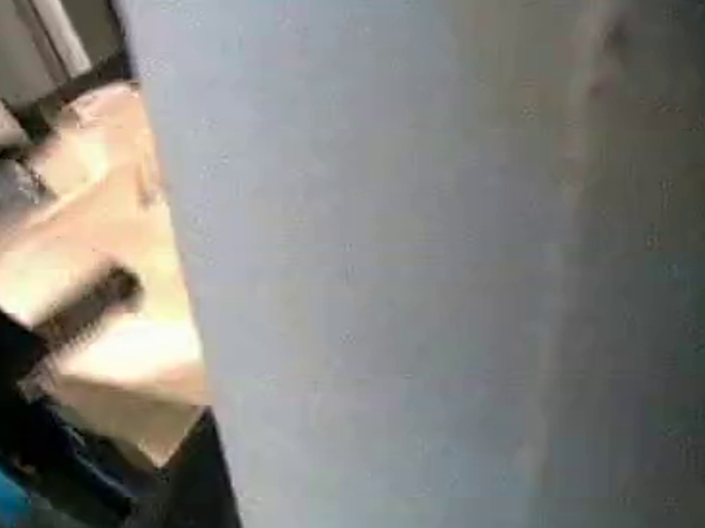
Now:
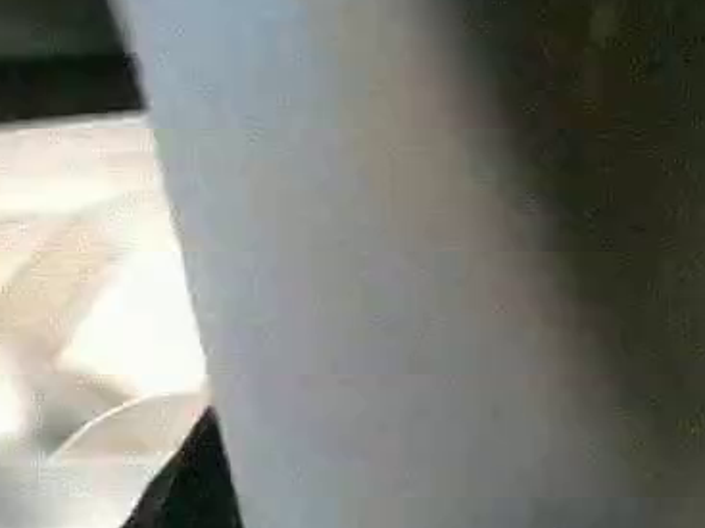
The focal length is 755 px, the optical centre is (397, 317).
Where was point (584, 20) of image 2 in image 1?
moved
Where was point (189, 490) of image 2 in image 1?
on the gripper
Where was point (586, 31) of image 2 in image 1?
moved
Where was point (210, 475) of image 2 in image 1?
on the gripper
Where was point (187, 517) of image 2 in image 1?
on the gripper
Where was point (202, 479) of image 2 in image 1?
on the gripper
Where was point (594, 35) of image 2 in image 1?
moved
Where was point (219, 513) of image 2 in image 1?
on the gripper
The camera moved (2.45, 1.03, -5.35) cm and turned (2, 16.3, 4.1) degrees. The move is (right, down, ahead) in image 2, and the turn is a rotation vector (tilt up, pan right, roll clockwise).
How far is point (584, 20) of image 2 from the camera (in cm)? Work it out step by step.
Match in image 1: it moved, so can't triangulate
Depth by eye: about 3.6 cm
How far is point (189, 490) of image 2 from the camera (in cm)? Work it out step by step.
Match in image 1: it moves with the camera, so can't triangulate
Depth by eye: about 7.7 cm
